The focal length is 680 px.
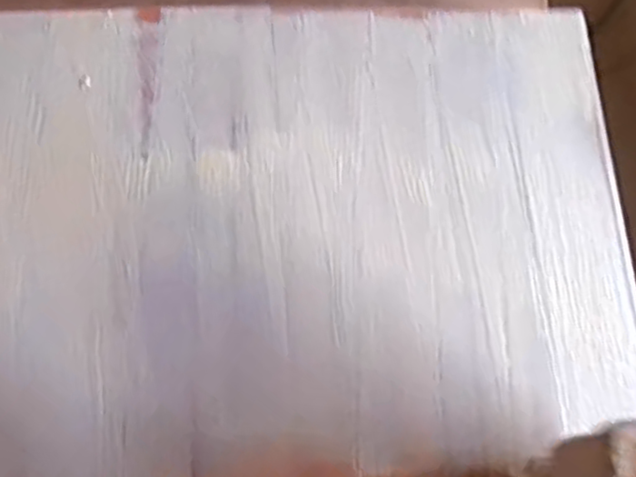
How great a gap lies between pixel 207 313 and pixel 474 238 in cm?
21.7

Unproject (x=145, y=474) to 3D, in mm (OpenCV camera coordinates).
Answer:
(-128, 170, 501)

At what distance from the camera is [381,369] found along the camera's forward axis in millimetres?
536

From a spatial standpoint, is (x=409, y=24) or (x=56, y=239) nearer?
(x=56, y=239)

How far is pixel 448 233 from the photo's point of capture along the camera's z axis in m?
0.561

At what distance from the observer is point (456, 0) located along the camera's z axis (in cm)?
71.1

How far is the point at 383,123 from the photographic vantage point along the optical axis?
56.8 cm

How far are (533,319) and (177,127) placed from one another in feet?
1.025

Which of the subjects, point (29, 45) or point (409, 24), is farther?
point (409, 24)

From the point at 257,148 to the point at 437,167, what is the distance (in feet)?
0.476

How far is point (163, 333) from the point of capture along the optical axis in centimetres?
51.6

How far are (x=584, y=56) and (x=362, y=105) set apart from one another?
0.191 m

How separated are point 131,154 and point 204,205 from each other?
7.3cm

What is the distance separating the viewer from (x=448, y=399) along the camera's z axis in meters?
0.540

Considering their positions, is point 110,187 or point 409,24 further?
point 409,24

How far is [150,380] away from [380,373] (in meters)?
0.172

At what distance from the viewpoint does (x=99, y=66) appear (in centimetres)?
53.7

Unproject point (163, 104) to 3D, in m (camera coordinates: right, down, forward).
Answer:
(-0.129, -0.111, 0.542)

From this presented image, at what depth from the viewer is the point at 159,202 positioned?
527 millimetres

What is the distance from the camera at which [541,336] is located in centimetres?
56.1

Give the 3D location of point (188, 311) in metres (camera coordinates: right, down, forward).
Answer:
(-0.102, 0.055, 0.523)
